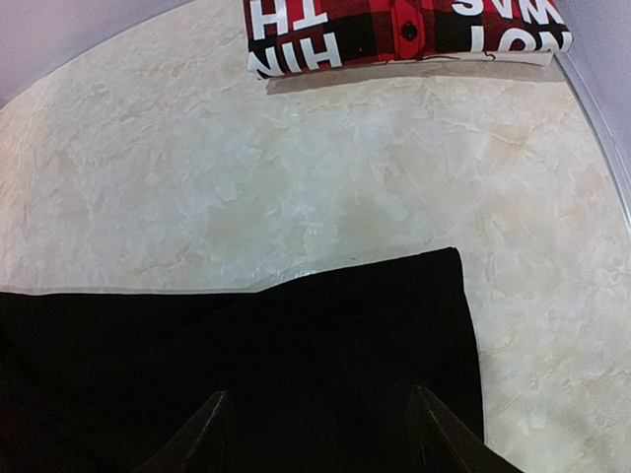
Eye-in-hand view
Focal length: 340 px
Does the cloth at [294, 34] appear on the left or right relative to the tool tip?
left
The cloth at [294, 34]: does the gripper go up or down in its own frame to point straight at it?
up
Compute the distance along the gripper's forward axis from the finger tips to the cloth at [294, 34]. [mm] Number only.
209
